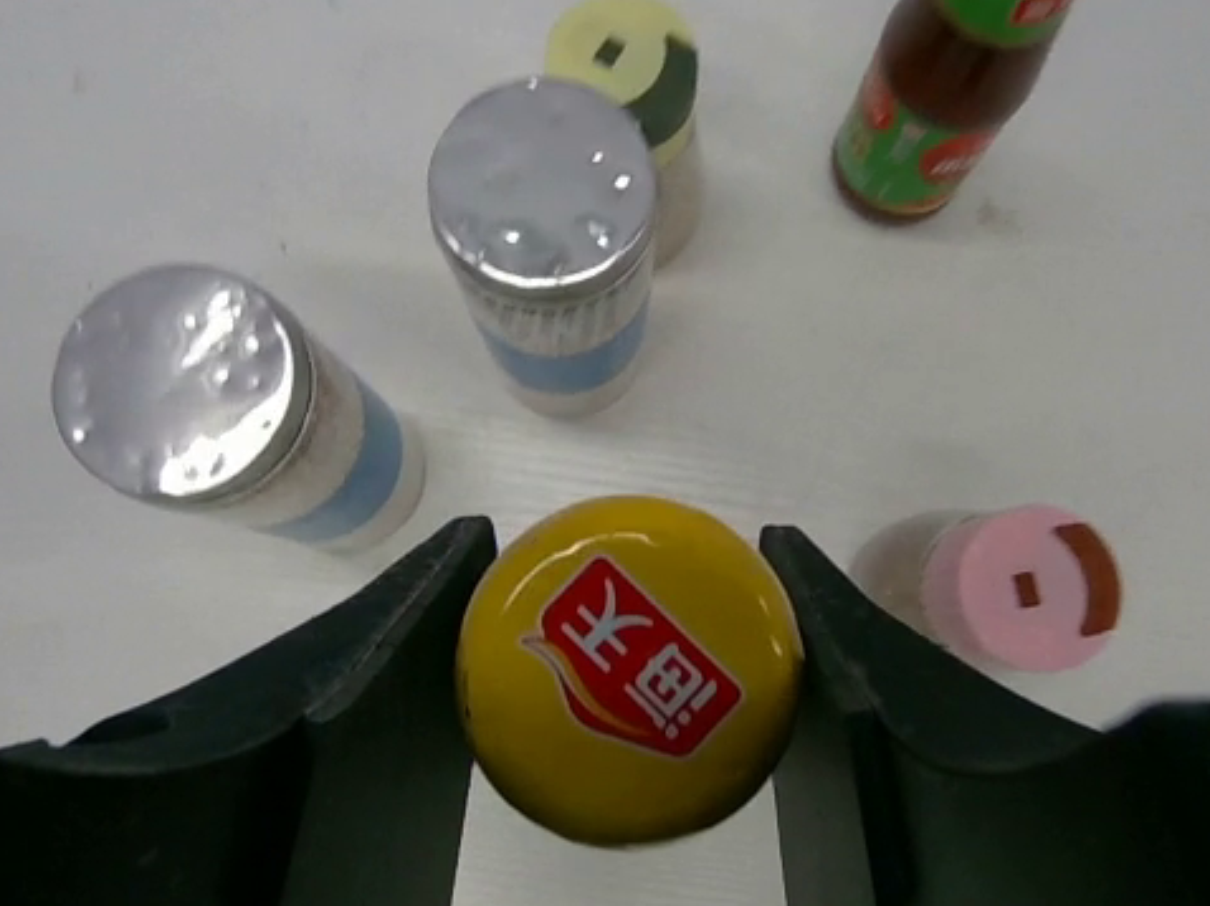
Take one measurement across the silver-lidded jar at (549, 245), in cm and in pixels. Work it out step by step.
Real size ≈ 5.1 cm
Opposite edges: (441, 245), (651, 245)
Apparent size = 651 - 441 = 210 px
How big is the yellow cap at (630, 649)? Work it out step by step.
Real size ≈ 3.3 cm
Opposite edges: (630, 497), (630, 843)
Apparent size = 843 - 497 = 346 px
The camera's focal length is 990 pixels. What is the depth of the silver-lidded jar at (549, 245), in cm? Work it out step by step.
Depth = focal length * real size / apparent size = 990 * 5.1 / 210 = 24.0 cm
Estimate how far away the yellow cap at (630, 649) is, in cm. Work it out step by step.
Depth = focal length * real size / apparent size = 990 * 3.3 / 346 = 9.4 cm
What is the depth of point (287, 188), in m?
0.40
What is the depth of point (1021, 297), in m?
0.40
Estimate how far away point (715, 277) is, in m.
0.40
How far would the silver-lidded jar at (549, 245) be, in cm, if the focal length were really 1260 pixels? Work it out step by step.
Depth = focal length * real size / apparent size = 1260 * 5.1 / 210 = 30.6 cm
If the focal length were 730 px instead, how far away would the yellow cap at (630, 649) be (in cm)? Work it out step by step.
Depth = focal length * real size / apparent size = 730 * 3.3 / 346 = 7.0 cm
